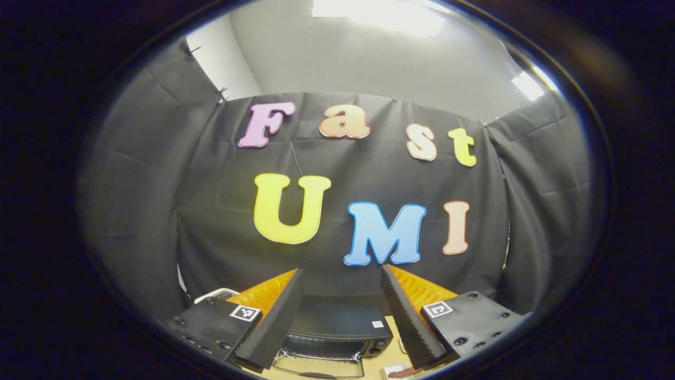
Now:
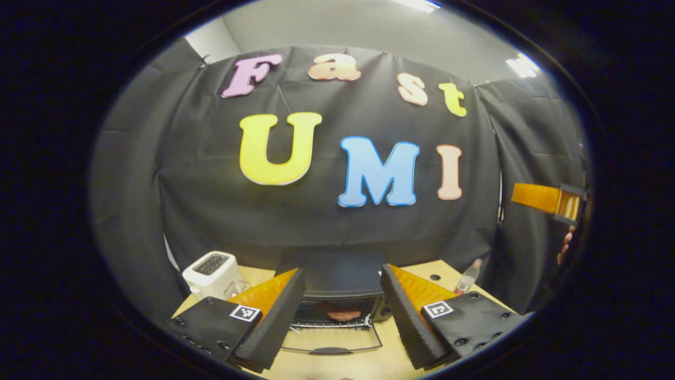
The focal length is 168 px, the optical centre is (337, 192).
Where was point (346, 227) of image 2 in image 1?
[349, 282]
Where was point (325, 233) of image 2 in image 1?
[330, 286]
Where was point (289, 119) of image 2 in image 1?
[300, 182]
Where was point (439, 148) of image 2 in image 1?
[446, 205]
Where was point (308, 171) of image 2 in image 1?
[317, 234]
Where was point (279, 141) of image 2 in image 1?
[290, 203]
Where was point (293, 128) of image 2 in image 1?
[304, 191]
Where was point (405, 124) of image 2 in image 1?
[412, 183]
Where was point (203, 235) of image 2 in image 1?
[216, 273]
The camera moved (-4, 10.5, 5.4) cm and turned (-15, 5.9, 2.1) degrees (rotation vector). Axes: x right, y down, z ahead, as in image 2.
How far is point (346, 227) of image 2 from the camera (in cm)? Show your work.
In image 1: (349, 282)
Lens distortion: too large to triangulate
Depth by eye ≈ 70.2 cm
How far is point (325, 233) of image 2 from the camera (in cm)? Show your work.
In image 1: (330, 286)
Lens distortion: too large to triangulate
Depth by eye ≈ 69.5 cm
